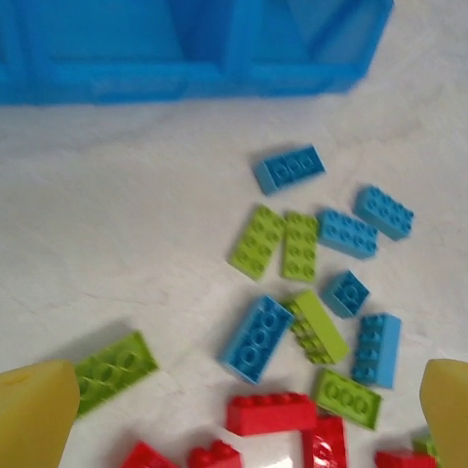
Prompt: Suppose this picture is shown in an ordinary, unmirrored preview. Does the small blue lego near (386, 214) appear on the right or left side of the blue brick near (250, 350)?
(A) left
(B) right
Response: B

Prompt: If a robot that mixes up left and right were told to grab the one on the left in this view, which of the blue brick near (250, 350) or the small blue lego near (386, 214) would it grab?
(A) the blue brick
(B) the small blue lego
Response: B

